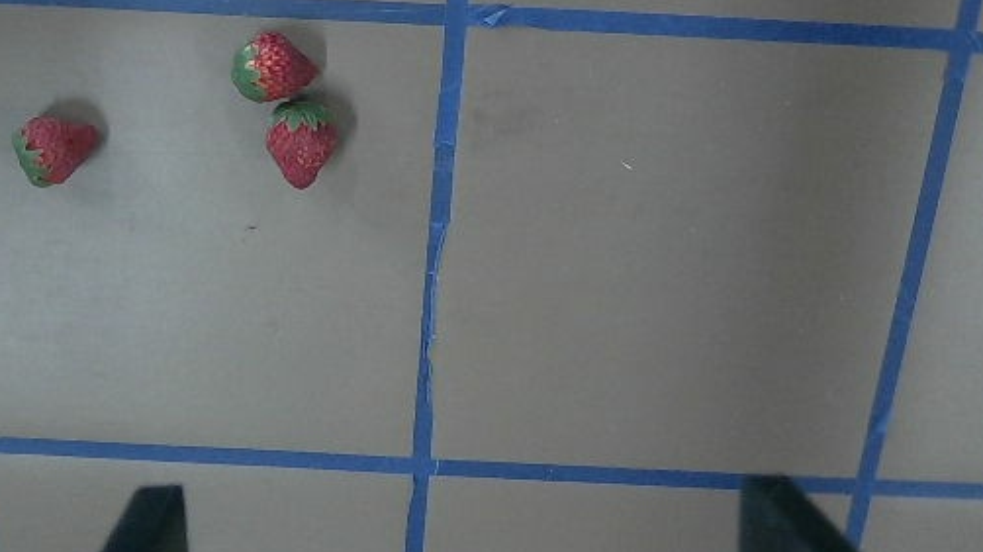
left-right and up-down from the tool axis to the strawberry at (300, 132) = left by 54mm; up by 51mm
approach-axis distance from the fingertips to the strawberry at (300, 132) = 251mm
